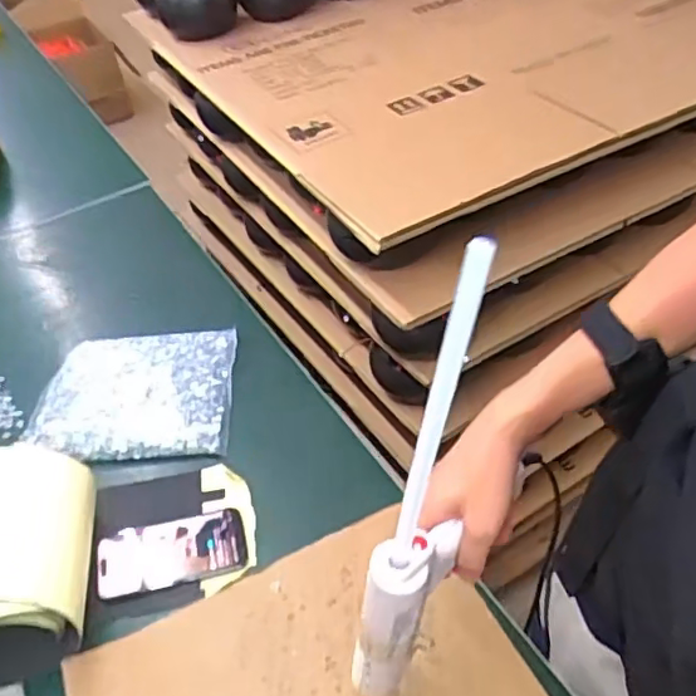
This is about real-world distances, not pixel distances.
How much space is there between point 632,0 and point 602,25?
0.101 meters

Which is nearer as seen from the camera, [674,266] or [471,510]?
[674,266]

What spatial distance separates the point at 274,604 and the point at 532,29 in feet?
2.932

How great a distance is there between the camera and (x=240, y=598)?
664mm

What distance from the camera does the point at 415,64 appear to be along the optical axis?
981mm

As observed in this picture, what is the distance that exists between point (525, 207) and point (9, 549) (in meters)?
0.645

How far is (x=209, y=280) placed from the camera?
1182 millimetres

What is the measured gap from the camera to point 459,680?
0.593 m

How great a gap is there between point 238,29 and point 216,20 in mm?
39

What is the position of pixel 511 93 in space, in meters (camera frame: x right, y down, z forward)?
(0.218, -0.338, 0.933)

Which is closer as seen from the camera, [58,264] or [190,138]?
[58,264]

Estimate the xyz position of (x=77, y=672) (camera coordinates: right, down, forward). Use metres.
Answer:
(-0.237, 0.284, 0.614)

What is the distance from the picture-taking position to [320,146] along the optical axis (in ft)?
2.904

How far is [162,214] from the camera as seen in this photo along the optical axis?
1195 millimetres

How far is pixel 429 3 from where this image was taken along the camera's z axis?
1175 millimetres

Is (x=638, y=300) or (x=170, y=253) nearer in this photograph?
(x=638, y=300)

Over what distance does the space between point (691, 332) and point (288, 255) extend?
764 mm

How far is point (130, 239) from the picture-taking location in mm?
1151

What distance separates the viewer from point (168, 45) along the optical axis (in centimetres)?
113.3

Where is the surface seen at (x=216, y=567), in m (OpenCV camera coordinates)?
(-0.128, 0.214, 0.684)

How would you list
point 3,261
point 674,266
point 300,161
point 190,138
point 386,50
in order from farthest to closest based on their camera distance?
1. point 190,138
2. point 3,261
3. point 386,50
4. point 300,161
5. point 674,266

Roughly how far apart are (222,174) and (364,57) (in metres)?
0.317

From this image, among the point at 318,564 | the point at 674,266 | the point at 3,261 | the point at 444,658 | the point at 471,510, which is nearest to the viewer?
the point at 674,266
